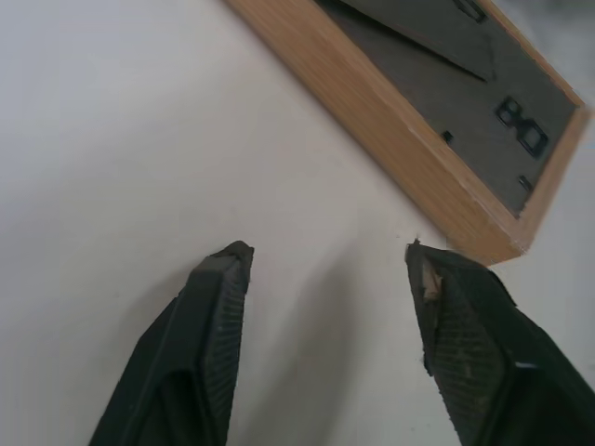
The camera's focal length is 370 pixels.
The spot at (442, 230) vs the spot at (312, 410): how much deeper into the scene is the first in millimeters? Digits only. 42
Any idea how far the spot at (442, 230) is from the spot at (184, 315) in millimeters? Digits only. 112
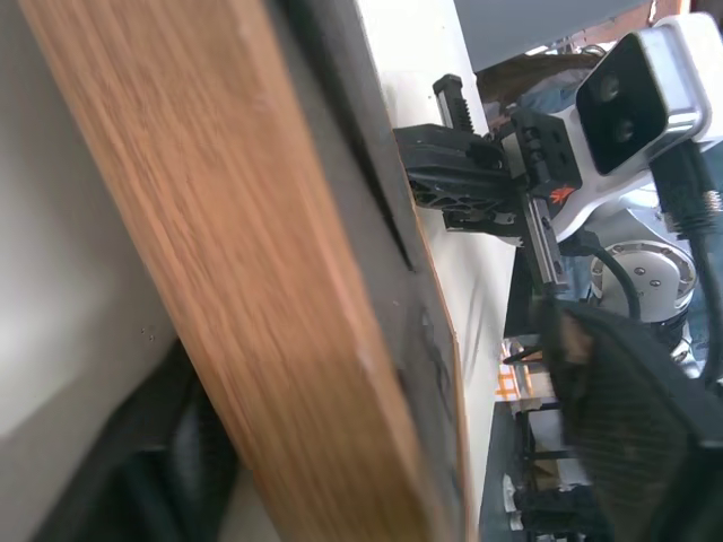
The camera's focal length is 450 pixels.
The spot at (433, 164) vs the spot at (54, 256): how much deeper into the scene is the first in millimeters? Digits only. 103
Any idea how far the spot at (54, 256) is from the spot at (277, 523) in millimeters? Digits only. 54
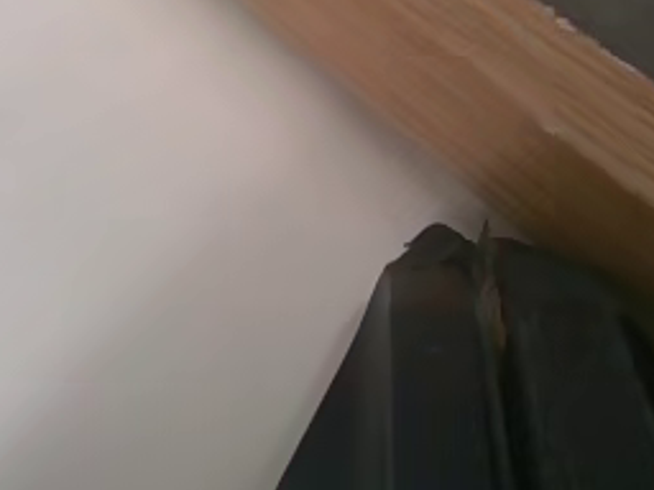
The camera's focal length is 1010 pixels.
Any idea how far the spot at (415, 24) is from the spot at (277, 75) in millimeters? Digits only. 31
